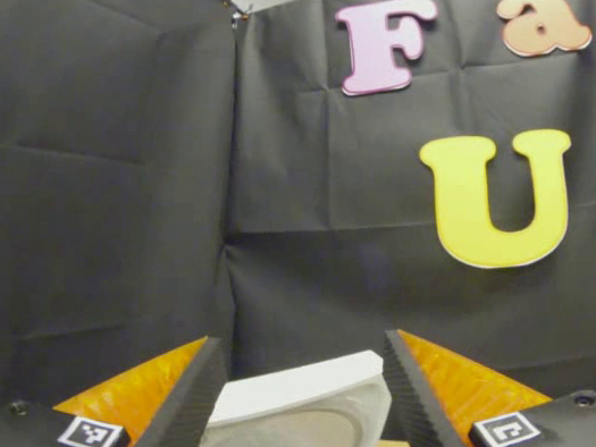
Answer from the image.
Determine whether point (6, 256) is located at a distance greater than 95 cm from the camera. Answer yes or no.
No.

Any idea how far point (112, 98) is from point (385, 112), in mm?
685 mm.

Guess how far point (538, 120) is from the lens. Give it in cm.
67.2 cm.

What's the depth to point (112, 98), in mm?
733 mm.

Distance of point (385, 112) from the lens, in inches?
34.4 in.

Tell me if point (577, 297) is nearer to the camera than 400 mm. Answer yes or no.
No.

